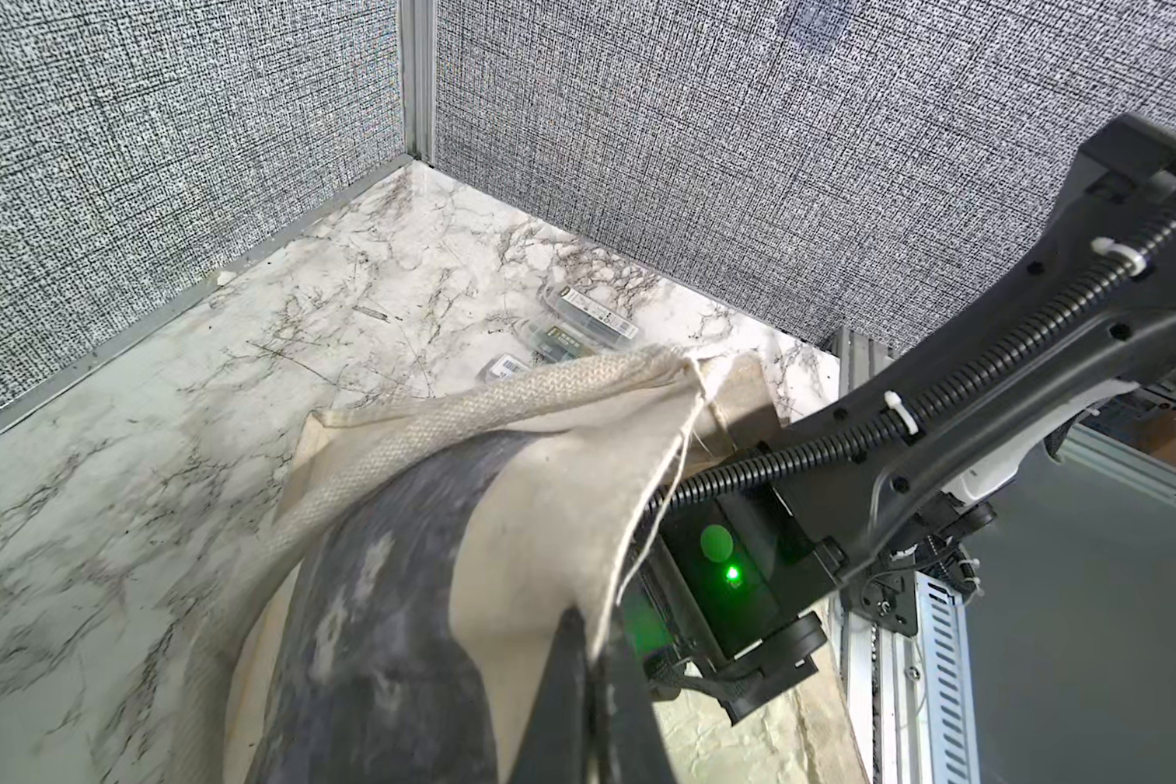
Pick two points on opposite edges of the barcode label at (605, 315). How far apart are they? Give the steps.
Actual span ≈ 10.6 cm
Edges: (564, 290), (635, 334)
Apparent span = √((635 − 564)² + (334 − 290)²) = 84 px
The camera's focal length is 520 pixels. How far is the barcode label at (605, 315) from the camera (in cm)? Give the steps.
Distance from the camera = focal length × actual span ÷ apparent span = 520 × 10.6 ÷ 84 = 65.6 cm
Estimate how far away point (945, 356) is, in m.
0.20
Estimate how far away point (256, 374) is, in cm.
49.7
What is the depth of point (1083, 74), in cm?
49.9
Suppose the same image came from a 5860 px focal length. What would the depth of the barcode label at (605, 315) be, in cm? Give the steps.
Distance from the camera = focal length × actual span ÷ apparent span = 5860 × 10.6 ÷ 84 = 739.5 cm
